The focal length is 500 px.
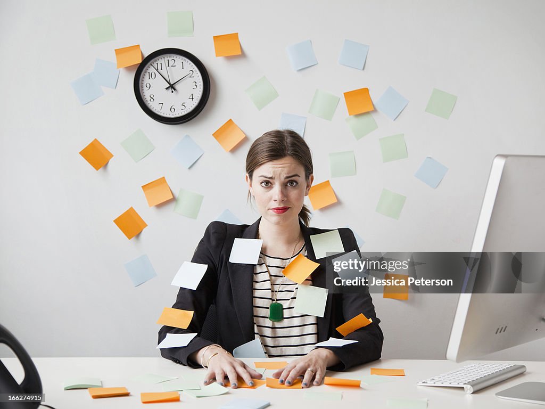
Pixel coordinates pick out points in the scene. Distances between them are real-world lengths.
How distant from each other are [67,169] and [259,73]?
0.90 metres

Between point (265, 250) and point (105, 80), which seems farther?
point (105, 80)

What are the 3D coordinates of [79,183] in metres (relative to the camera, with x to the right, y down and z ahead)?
(-0.81, -0.09, 2.09)

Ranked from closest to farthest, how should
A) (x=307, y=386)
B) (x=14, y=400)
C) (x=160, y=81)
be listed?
(x=14, y=400) → (x=307, y=386) → (x=160, y=81)

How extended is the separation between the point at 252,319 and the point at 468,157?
111cm

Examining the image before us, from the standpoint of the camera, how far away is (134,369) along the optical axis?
119 cm

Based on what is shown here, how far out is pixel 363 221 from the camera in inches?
79.9

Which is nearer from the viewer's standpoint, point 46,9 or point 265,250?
point 265,250

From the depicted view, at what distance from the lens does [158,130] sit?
2.06m

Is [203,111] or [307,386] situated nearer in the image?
[307,386]

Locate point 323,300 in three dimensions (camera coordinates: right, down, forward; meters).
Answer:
(0.15, 0.29, 1.51)

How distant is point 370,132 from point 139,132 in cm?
95

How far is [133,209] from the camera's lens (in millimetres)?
2076

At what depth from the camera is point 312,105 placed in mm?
2023

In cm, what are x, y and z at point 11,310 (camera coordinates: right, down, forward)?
(-111, 45, 212)

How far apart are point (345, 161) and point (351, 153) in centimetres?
4

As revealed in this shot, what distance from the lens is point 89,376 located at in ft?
3.72

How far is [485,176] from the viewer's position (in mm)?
1986

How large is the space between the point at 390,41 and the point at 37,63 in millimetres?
1456

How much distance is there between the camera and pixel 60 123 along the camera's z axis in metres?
2.08

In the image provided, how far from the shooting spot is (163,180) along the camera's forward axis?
2.06 meters

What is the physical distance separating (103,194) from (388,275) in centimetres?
123

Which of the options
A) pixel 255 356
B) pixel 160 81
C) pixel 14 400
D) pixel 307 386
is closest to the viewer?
pixel 14 400
